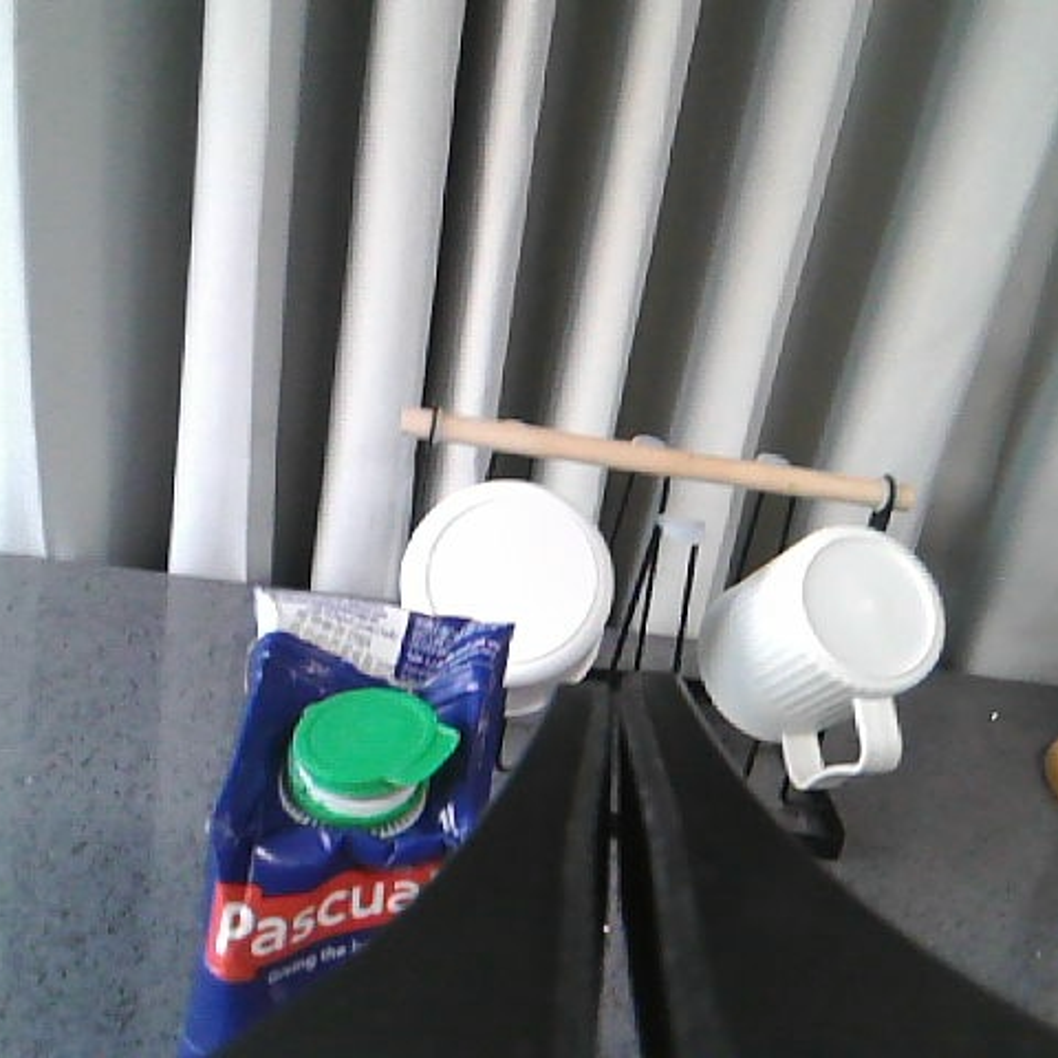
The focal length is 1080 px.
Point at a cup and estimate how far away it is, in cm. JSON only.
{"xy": [814, 644], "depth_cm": 44.5}
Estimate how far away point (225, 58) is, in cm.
54.0
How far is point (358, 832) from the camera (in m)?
0.227
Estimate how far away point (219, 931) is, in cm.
21.6
